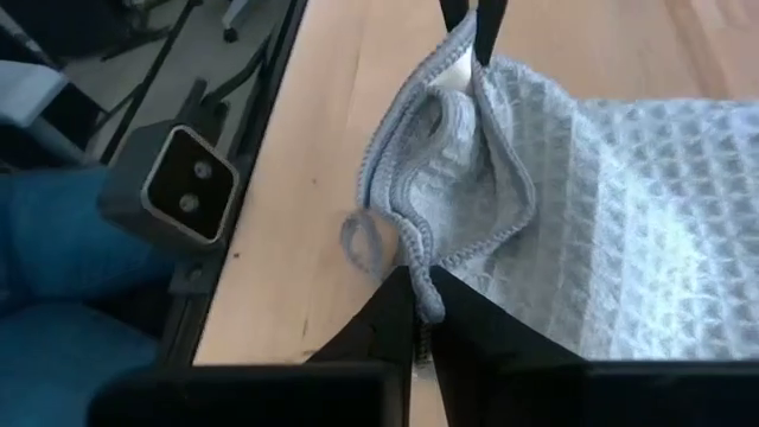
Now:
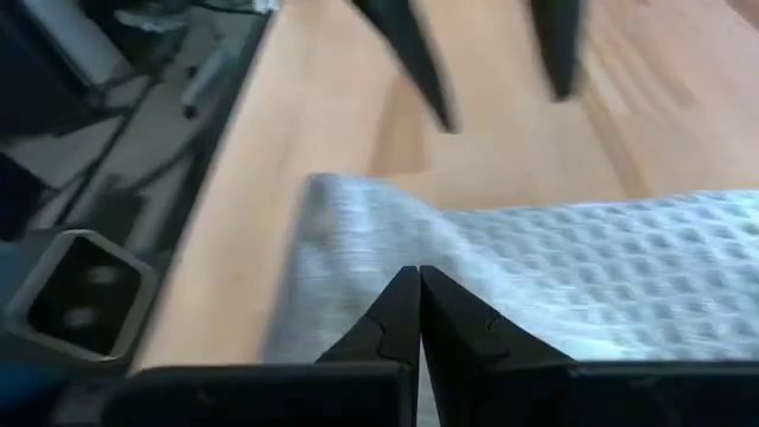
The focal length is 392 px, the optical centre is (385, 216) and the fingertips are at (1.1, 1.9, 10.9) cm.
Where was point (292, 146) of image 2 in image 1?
[361, 51]
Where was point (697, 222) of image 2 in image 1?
out of view
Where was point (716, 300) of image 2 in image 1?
out of view
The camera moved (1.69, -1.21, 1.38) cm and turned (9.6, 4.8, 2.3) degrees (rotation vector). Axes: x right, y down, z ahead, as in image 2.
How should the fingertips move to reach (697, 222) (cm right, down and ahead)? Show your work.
In image 1: out of view, so can't triangulate
Estimated depth: about 13.9 cm
Right of the camera: about 11.3 cm
Down from the camera: about 0.2 cm
From the fingertips = (right, down, depth) - fingertips = (11.3, 0.2, 13.9) - (1.1, 1.9, 10.9) = (10.2, -1.7, 3.0) cm
Would closing now pinch that exact spot? no
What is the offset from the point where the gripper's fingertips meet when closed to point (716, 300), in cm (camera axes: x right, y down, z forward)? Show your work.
In image 1: out of view, so can't triangulate
Estimated depth: about 12.3 cm
Right of the camera: about 10.6 cm
Down from the camera: about 2.7 cm
From the fingertips = (right, down, depth) - fingertips = (10.6, 2.7, 12.3) - (1.1, 1.9, 10.9) = (9.5, 0.8, 1.4) cm
Would closing now pinch that exact spot? no
